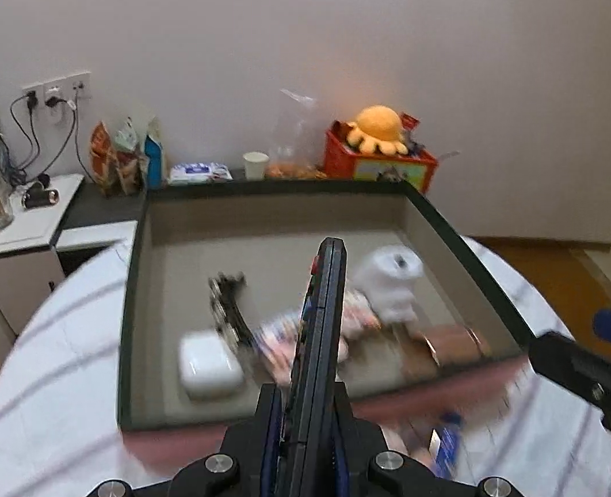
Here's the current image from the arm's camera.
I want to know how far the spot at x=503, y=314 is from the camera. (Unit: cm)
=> The spot at x=503, y=314 has a depth from the camera of 24.8cm.
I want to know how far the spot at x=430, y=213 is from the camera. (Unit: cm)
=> The spot at x=430, y=213 has a depth from the camera of 34.5cm.
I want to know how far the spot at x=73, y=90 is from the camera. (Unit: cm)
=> The spot at x=73, y=90 has a depth from the camera of 84.7cm.
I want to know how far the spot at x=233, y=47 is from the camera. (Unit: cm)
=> The spot at x=233, y=47 has a depth from the camera of 93.5cm.
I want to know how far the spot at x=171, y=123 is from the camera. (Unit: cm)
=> The spot at x=171, y=123 has a depth from the camera of 102.3cm.
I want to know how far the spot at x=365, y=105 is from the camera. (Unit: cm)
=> The spot at x=365, y=105 has a depth from the camera of 114.8cm.
